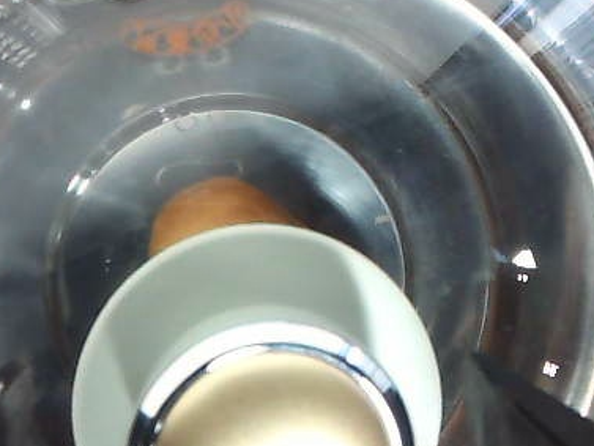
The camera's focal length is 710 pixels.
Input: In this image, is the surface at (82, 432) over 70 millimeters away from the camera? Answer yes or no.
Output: Yes
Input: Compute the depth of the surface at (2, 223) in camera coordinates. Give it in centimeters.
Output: 23.1 centimeters.
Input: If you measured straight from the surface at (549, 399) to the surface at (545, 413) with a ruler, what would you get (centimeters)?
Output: Around 0.7 centimeters.
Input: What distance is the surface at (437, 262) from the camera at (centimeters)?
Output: Approximately 26.4 centimeters.
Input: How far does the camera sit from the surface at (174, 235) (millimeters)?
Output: Roughly 215 millimeters from the viewpoint.
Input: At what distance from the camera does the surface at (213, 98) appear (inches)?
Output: The camera is 9.9 inches from the surface at (213, 98).
